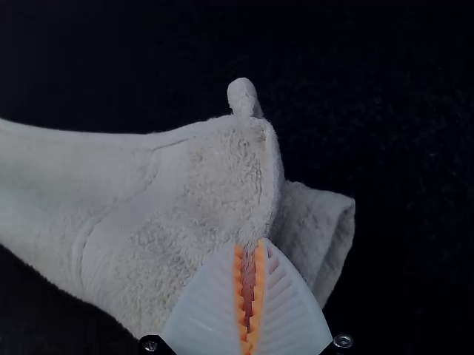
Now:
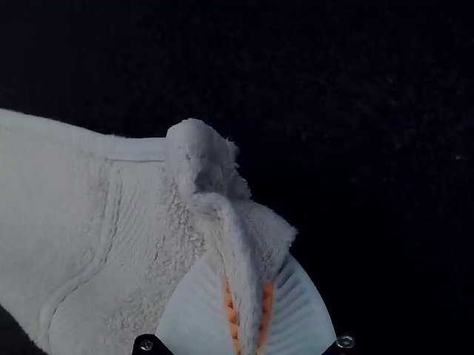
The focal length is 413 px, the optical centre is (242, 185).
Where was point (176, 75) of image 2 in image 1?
[211, 103]
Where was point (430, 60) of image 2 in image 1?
[409, 82]
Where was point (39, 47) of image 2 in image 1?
[84, 79]
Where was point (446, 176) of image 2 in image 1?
[422, 169]
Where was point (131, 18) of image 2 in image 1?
[170, 57]
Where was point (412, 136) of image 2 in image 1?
[395, 141]
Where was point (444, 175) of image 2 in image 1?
[420, 169]
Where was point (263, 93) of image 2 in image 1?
[280, 115]
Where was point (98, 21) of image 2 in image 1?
[140, 58]
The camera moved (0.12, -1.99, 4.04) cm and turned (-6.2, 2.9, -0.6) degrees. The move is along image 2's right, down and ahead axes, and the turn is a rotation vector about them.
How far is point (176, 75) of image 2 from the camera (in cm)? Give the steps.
In image 1: (211, 103)
Lens distortion: too large to triangulate
Depth ≈ 16.7 cm
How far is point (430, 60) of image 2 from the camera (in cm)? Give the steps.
In image 1: (409, 82)
Lens distortion: too large to triangulate
Depth ≈ 12.5 cm
